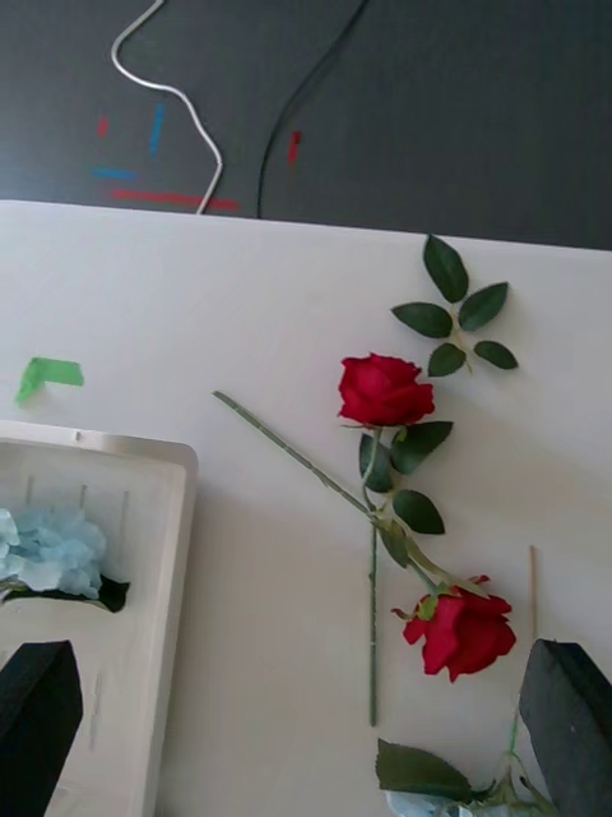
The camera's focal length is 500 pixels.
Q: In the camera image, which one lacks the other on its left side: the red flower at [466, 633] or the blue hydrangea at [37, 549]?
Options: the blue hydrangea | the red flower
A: the blue hydrangea
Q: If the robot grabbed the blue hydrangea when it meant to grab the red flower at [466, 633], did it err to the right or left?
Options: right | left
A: left
